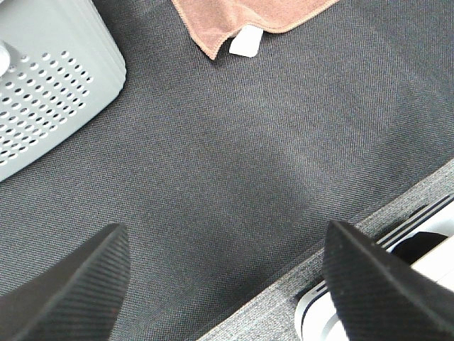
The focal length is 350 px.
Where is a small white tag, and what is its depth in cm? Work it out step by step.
Location: (245, 45)
Edge pixels: (242, 55), (250, 25)
Span in pixels = √((250 − 242)² + (55 − 25)²) = 31 px
Real span ≈ 2.9 cm
Distance from the camera = focal length × real span / span in pixels = 350 × 2.9 / 31 = 32.7 cm
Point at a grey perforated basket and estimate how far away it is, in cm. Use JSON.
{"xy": [62, 63], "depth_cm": 26.1}
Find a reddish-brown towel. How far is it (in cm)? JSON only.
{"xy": [211, 20], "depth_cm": 36.2}
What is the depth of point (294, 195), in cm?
31.6
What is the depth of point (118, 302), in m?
0.110
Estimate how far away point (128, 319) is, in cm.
29.9
